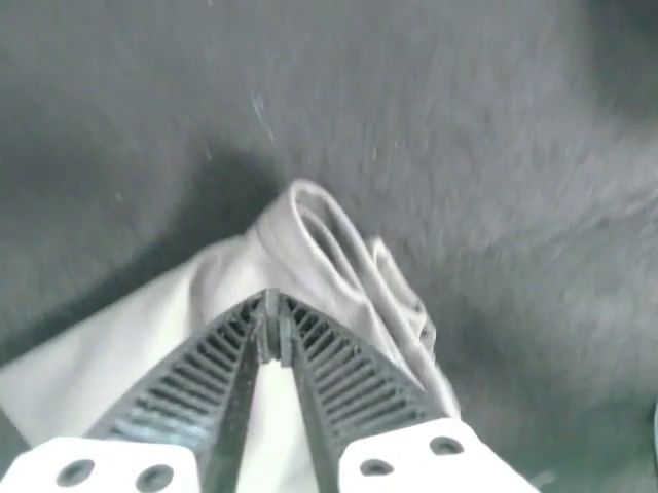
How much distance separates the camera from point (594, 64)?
18.2cm

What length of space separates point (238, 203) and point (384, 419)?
13.2 cm

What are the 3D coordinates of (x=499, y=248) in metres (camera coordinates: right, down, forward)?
(0.075, 0.003, 0.194)

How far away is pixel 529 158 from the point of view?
18.8cm

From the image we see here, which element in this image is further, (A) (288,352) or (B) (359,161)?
(B) (359,161)

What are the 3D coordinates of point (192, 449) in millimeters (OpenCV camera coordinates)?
(-21, 35, 78)

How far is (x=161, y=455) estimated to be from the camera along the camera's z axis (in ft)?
0.235

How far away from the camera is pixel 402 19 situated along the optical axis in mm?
183

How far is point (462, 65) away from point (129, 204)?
0.150 meters

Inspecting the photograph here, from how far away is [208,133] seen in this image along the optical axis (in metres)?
0.195

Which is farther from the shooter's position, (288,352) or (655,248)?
(655,248)

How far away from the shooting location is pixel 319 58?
18.9 centimetres

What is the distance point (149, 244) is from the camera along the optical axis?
20.4cm

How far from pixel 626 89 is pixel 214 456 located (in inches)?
7.73

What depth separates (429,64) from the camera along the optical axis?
184 millimetres

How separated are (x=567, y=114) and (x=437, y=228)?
67 millimetres
